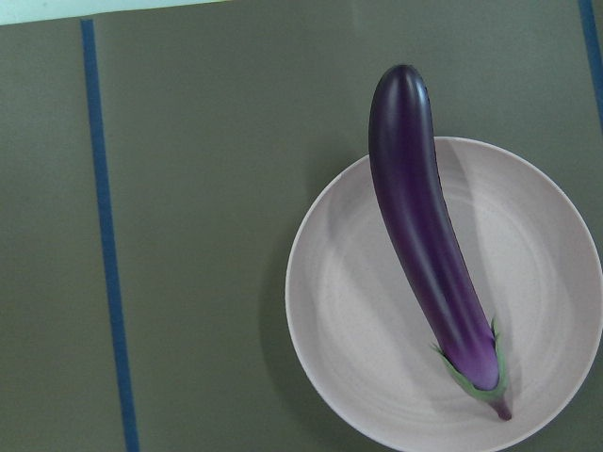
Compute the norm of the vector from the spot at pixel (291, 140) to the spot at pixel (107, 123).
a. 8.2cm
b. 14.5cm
b
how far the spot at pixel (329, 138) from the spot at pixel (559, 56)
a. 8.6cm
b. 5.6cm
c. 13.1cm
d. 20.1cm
d
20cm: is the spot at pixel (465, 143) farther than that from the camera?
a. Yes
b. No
a
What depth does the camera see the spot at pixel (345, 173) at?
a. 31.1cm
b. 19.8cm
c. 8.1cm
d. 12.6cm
a
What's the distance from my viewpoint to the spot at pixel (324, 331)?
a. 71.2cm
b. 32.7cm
b
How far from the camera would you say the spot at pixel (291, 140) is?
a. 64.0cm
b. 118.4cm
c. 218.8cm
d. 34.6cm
d
